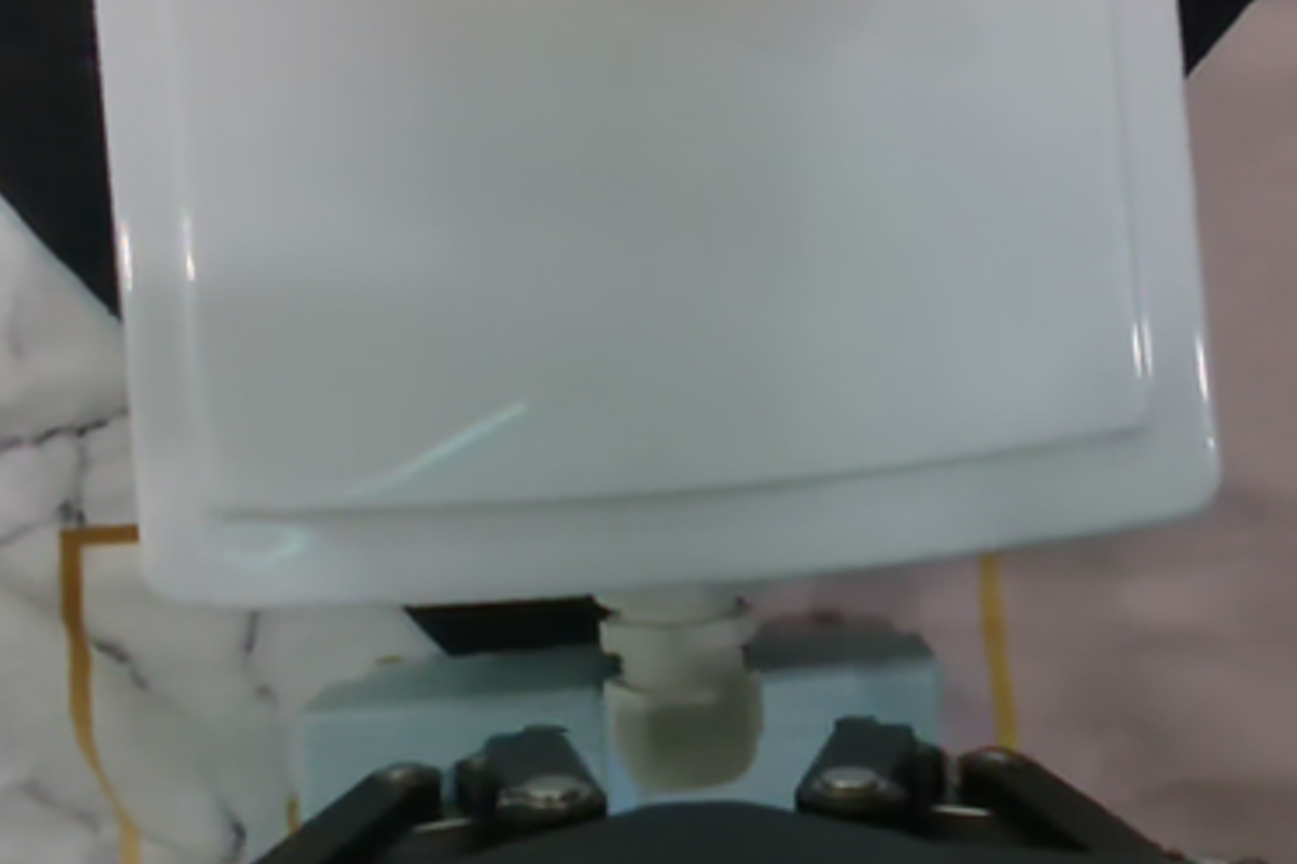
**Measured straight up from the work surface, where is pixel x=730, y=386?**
Its height is 19.8 centimetres.

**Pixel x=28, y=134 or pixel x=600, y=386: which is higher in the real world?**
Pixel x=600, y=386 is higher.

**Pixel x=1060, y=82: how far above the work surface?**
It's 19.8 centimetres up.

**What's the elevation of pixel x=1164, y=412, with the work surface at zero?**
It's 19.6 centimetres up.

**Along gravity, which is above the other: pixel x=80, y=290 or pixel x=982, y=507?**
Pixel x=982, y=507 is higher.

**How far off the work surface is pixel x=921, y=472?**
It's 19.6 centimetres up.

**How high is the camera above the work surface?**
The camera is at 43.5 centimetres.

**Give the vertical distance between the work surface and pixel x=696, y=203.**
Its height is 19.9 centimetres.

